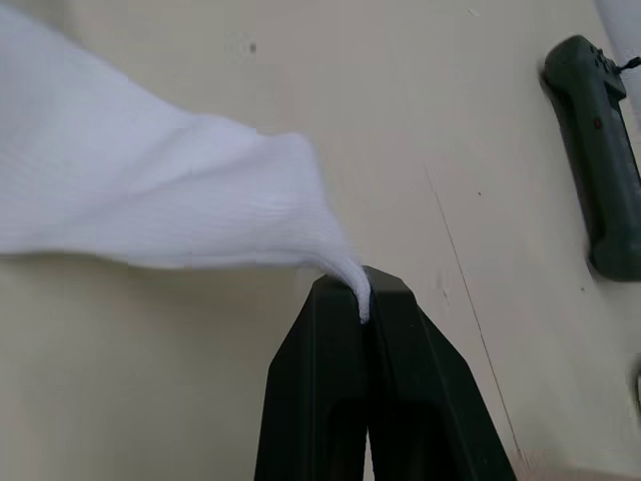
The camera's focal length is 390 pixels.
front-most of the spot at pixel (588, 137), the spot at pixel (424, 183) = the spot at pixel (424, 183)
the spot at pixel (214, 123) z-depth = 0.141 m
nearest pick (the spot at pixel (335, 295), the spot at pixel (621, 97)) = the spot at pixel (335, 295)
